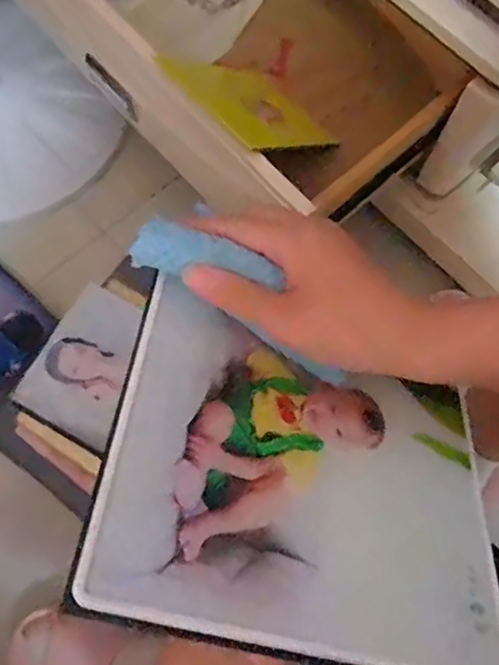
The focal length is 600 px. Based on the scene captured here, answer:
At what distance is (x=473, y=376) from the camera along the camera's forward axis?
0.29 meters

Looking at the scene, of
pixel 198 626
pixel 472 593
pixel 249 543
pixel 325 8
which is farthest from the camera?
pixel 325 8

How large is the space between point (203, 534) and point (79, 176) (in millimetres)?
642

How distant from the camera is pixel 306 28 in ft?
2.12

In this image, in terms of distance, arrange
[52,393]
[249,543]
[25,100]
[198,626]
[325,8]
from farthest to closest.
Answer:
[25,100], [325,8], [52,393], [249,543], [198,626]

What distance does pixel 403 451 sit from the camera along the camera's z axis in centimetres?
32.8

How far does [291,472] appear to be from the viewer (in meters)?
0.29

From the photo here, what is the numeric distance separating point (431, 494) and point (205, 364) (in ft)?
0.45

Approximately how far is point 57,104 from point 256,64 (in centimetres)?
28.6

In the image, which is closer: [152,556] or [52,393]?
[152,556]

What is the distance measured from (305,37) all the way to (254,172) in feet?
0.82

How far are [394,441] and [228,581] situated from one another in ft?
0.41

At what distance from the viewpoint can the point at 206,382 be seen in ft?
1.00

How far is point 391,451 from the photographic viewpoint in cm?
32.5

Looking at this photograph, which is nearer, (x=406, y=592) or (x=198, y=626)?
(x=198, y=626)

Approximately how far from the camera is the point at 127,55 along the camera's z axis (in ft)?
1.77

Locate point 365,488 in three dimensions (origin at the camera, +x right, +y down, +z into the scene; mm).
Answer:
(58, 78, 306)

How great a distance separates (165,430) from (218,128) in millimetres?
313

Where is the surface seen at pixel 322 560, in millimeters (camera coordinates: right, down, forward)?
(32, 101, 274)

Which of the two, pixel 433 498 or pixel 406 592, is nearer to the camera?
pixel 406 592

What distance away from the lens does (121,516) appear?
25.2 cm

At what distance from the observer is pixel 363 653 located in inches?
10.07

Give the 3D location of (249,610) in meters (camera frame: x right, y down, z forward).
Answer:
(0.000, 0.111, 0.247)
